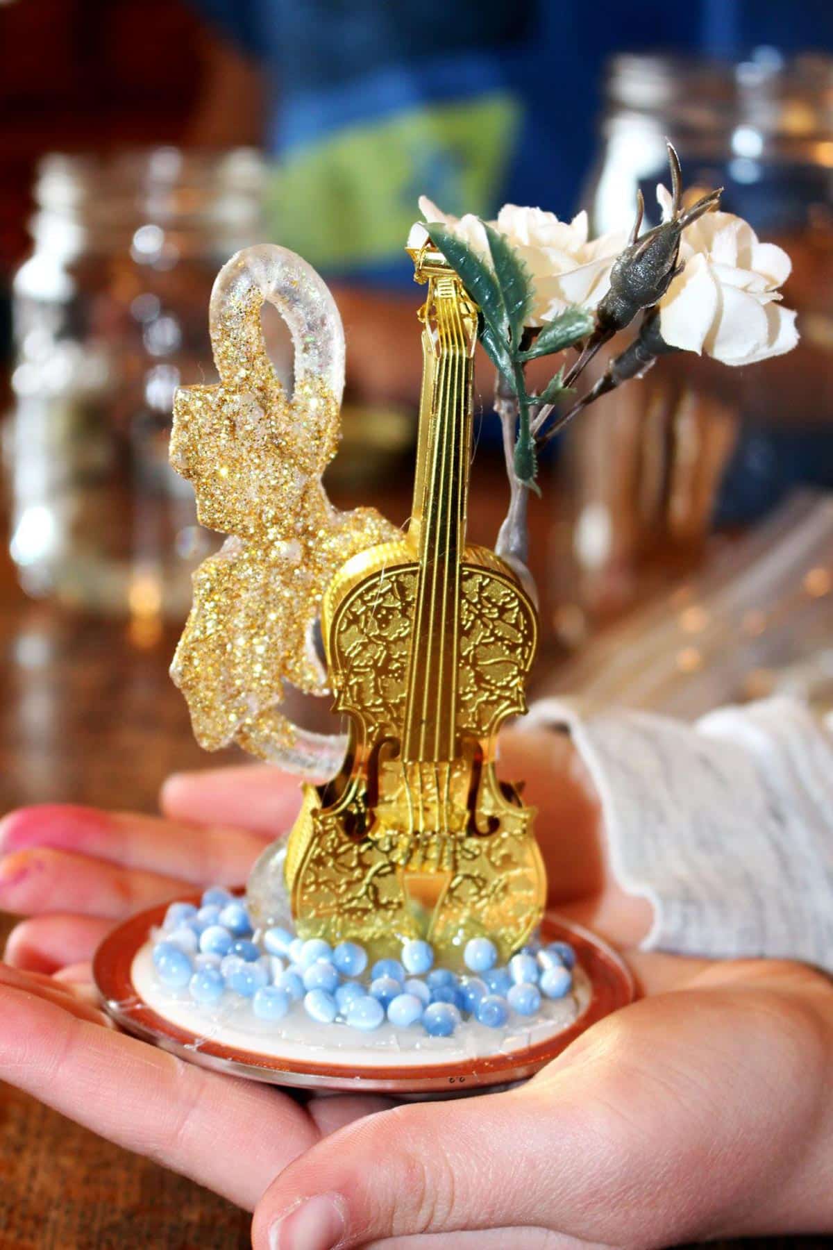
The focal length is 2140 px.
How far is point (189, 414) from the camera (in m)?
0.28
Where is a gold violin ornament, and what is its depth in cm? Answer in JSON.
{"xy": [425, 703], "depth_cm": 29.1}
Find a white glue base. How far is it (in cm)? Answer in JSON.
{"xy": [352, 1040], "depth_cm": 27.8}
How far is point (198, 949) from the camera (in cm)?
29.9
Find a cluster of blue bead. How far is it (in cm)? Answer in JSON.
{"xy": [343, 973], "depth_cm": 29.3}
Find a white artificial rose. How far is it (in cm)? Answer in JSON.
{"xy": [545, 255], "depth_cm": 28.0}
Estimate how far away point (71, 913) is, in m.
0.33
